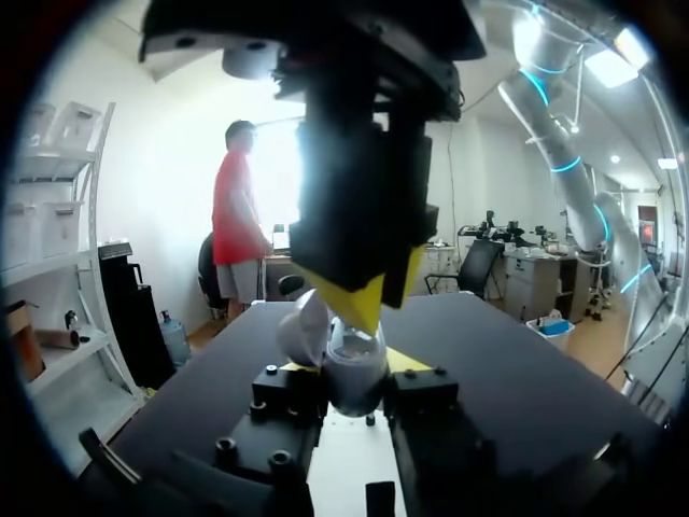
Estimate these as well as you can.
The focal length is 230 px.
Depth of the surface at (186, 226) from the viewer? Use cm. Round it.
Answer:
188 centimetres.
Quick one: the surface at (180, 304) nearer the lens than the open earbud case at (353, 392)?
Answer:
No.
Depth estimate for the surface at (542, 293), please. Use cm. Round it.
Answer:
128 centimetres.
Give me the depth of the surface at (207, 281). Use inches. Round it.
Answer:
66 inches.
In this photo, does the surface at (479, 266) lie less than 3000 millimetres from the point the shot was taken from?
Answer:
Yes.
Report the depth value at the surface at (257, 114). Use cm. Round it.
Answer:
231 centimetres.
